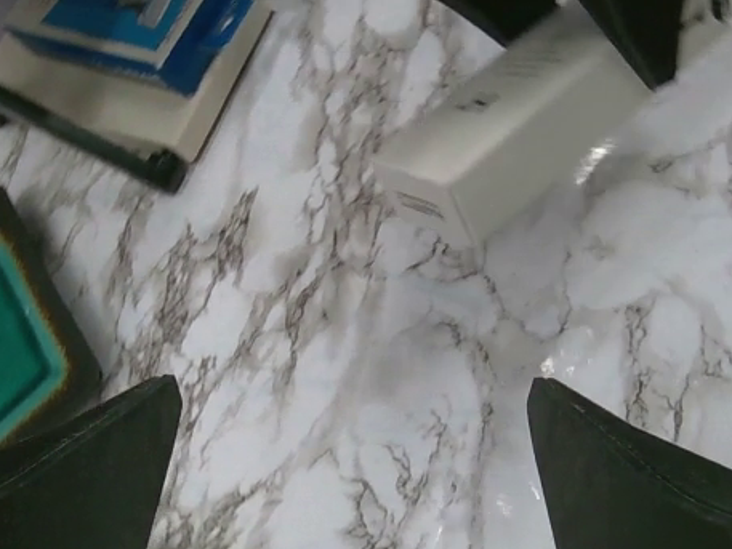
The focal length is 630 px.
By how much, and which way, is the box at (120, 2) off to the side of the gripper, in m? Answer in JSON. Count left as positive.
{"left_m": 0.184}

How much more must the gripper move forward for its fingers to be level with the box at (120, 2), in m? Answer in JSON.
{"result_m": 0.390}

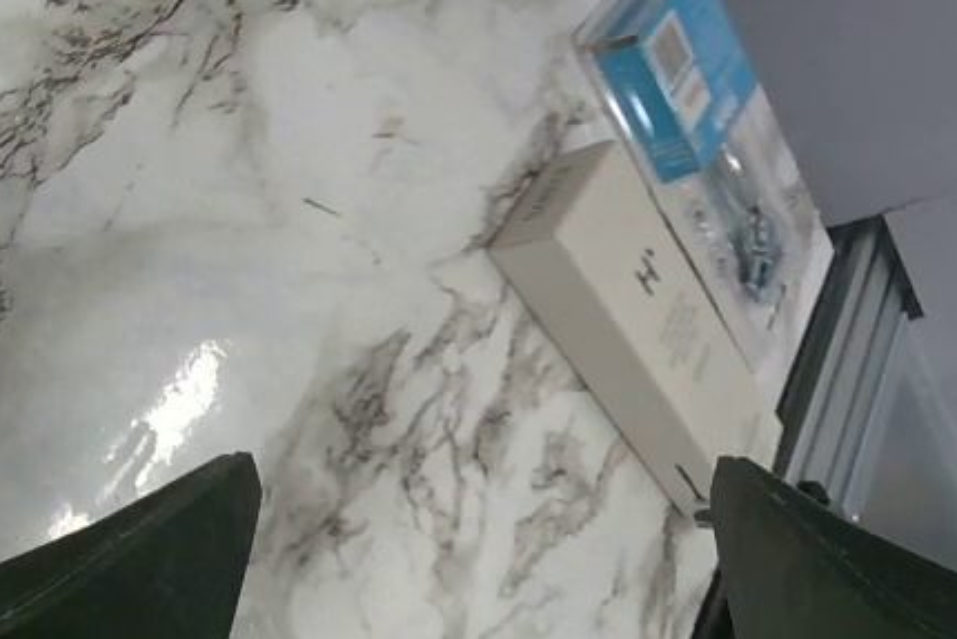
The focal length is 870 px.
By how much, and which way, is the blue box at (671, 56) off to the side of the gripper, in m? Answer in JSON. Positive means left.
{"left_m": -0.072}

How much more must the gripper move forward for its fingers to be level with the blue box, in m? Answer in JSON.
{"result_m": 0.266}

